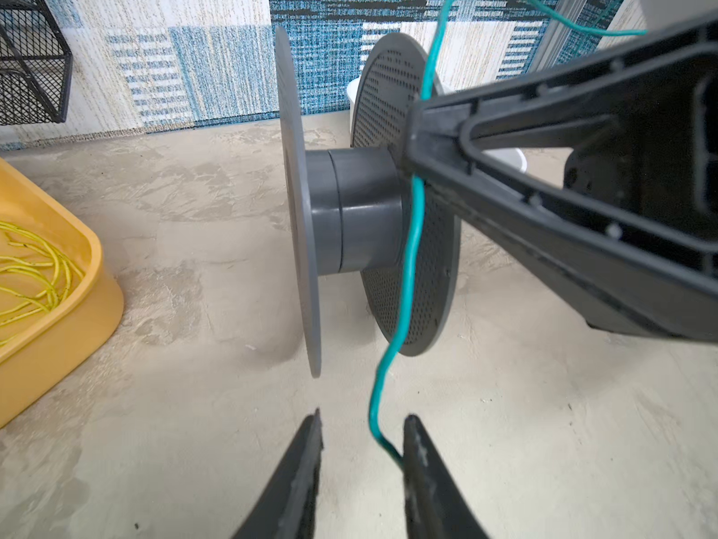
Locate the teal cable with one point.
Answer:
(408, 261)

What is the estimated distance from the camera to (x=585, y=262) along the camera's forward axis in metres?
0.064

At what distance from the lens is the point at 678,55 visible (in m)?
0.061

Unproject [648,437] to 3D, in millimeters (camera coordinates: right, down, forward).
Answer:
(239, 129, 249)

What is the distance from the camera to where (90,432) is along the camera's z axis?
0.695ft

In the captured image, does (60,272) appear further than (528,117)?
Yes

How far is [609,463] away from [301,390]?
0.245 m

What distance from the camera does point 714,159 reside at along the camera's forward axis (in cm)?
6.2

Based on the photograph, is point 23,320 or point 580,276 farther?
point 23,320

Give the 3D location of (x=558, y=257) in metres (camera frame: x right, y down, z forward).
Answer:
(0.046, -0.003, 0.068)

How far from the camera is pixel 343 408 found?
0.776 feet

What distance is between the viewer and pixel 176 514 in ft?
0.632

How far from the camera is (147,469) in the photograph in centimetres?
20.4

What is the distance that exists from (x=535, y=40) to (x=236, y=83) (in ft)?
1.965

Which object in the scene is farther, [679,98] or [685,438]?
[685,438]

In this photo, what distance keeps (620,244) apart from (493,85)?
1.68 inches

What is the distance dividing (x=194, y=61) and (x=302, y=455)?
0.497 metres

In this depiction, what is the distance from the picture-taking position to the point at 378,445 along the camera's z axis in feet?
0.736
